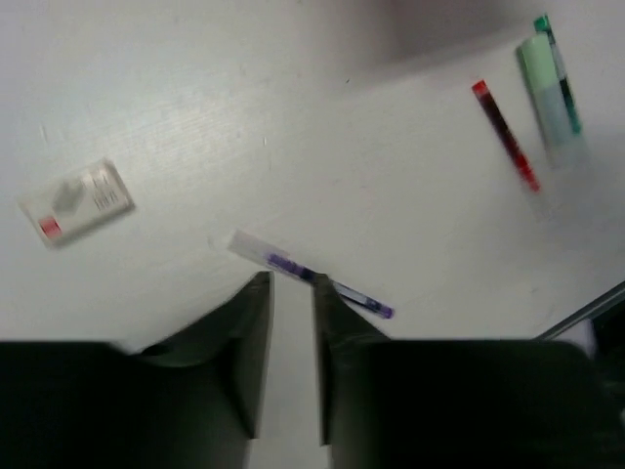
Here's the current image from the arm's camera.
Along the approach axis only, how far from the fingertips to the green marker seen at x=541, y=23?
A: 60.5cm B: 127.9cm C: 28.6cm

C

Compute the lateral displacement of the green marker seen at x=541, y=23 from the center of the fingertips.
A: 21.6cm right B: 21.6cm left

A

